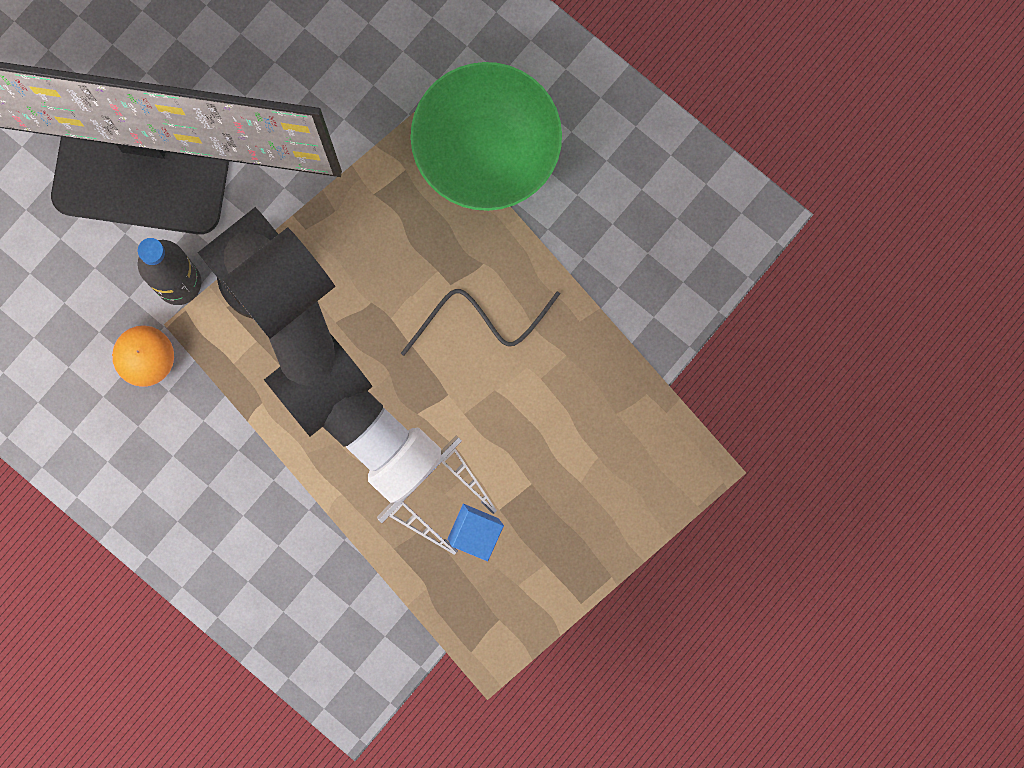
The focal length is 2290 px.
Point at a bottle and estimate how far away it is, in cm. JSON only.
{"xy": [168, 271], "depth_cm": 278.3}
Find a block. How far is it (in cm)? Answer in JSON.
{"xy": [475, 532], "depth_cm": 256.9}
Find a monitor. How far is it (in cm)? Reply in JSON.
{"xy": [156, 144], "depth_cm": 282.8}
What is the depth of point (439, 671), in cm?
349.1
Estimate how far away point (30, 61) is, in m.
2.987
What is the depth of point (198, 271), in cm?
294.3
